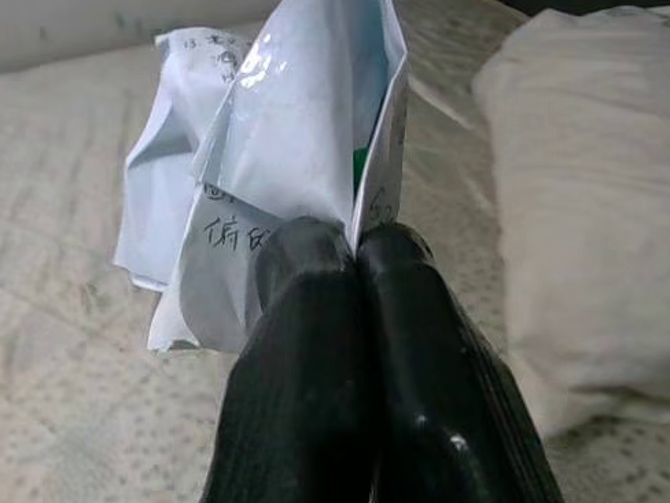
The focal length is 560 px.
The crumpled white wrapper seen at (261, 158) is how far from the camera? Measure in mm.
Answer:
111mm
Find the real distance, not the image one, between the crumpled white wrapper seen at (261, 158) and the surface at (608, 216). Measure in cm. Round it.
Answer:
44cm
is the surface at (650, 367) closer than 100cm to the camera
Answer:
yes
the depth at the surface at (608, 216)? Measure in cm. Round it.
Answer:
47cm
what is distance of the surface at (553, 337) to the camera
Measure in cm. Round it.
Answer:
45cm
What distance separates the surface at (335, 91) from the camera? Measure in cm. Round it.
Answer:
11cm
